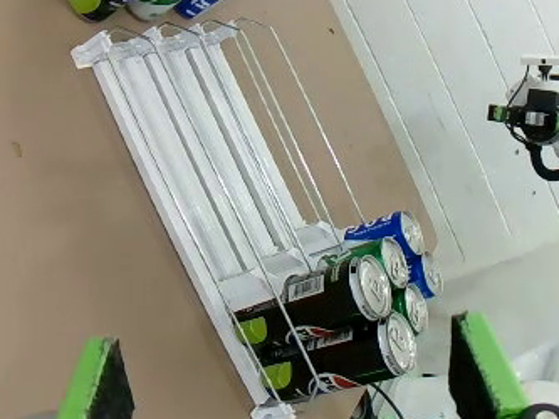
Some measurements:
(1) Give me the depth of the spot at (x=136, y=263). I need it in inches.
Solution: 19.1 in or so.
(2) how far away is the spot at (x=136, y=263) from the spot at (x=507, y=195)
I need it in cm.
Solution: roughly 179.5 cm
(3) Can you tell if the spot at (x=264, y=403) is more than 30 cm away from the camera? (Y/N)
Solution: Y.
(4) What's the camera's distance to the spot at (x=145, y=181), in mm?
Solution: The depth is 521 mm.
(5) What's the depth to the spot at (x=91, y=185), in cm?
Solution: Depth: 47.0 cm.
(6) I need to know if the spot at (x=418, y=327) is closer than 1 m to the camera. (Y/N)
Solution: Y.
